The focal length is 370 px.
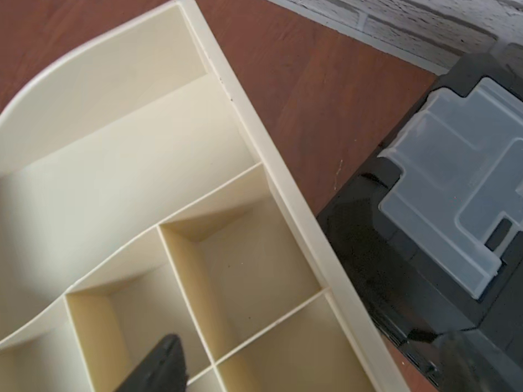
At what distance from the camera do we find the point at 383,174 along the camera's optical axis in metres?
0.252

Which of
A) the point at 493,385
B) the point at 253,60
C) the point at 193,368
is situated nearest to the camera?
the point at 493,385

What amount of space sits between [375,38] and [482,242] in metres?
0.317

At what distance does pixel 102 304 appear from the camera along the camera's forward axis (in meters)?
0.200

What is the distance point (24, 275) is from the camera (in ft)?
0.703

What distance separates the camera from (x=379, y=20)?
0.423m

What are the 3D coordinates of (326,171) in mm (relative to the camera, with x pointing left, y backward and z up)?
(-80, -440, 29)

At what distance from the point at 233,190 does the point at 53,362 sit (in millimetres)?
116

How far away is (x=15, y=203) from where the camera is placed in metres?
0.225

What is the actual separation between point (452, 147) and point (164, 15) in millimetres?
199

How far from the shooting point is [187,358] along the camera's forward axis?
0.194 m

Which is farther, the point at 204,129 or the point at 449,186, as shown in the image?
the point at 449,186

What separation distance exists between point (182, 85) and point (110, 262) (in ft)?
0.318

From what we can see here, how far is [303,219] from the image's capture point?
0.143 metres

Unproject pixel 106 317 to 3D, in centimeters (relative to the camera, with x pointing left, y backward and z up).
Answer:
(7.1, -19.7, -5.1)

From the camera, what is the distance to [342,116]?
45.2cm

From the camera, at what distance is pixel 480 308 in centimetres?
22.2

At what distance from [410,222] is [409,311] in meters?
0.064

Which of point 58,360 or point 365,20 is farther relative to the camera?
point 365,20

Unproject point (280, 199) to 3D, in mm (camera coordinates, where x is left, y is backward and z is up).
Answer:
(-9, -151, 0)

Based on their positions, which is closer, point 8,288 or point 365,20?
point 8,288

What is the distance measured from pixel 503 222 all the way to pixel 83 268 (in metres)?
0.247

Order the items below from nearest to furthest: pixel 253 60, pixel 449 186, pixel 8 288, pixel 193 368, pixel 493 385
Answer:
1. pixel 493 385
2. pixel 193 368
3. pixel 8 288
4. pixel 449 186
5. pixel 253 60
